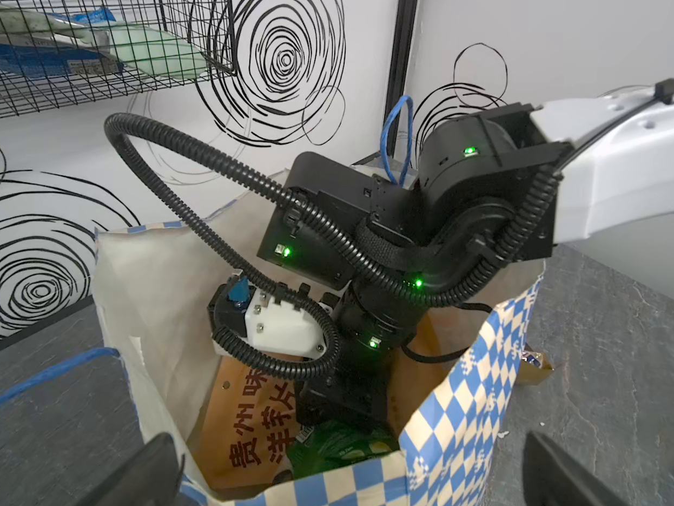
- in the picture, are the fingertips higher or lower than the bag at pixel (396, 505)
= higher
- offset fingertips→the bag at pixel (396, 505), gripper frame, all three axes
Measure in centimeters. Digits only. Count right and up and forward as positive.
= 2.1, -8.5, 3.5
